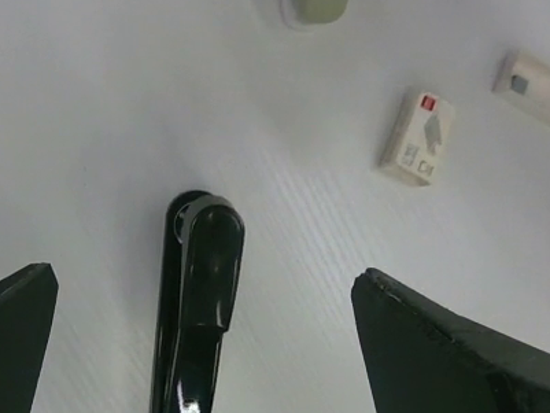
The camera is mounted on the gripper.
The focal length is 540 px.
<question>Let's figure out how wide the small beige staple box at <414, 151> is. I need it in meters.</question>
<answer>I'd put it at 0.03 m.</answer>
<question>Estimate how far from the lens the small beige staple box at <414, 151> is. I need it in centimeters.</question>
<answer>It's roughly 33 cm from the lens.</answer>
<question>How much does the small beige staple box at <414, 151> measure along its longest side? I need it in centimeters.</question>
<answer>Best guess, 6 cm.</answer>
